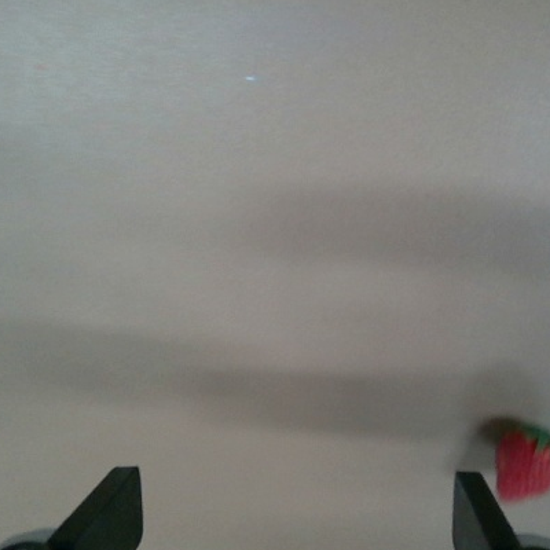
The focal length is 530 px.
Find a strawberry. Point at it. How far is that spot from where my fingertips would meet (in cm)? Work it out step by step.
Where the fingertips would meet: pixel (302, 480), depth ≈ 16.4 cm
Strawberry: pixel (528, 450), depth ≈ 25.0 cm
Ahead = object depth - fingertip depth = 25.0 - 16.4 = 8.6 cm
Right of the fingertips ≈ 10.1 cm
Down from the fingertips ≈ 1.7 cm
Total distance = √(ahead² + right² + down²) = √(8.6² + 10.1² + 1.7²) = 13.4 cm
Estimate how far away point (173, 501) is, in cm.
26.7
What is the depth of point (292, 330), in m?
0.246
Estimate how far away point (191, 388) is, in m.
0.251
